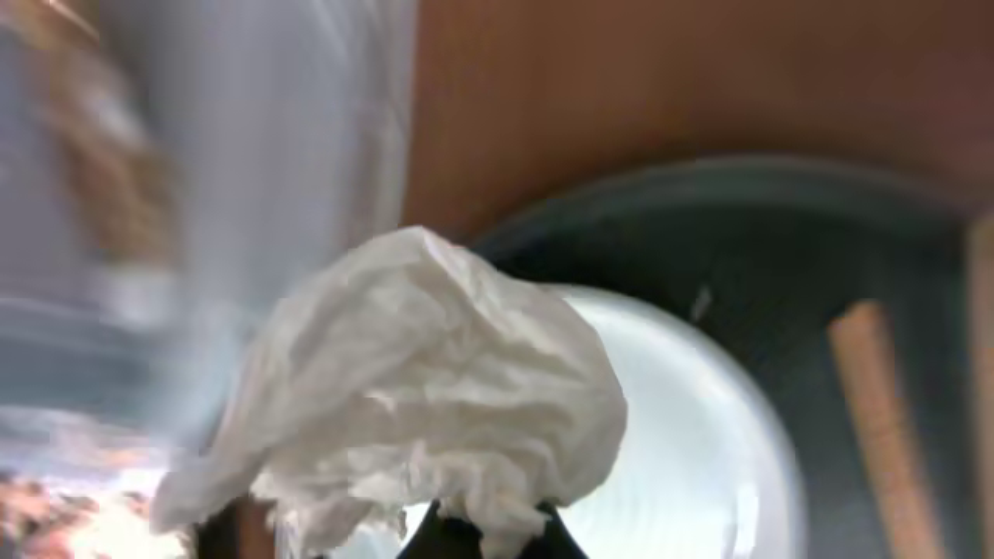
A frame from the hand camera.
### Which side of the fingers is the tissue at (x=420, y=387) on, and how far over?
1.5 centimetres to the left

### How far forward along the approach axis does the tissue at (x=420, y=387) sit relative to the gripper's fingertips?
1.1 centimetres

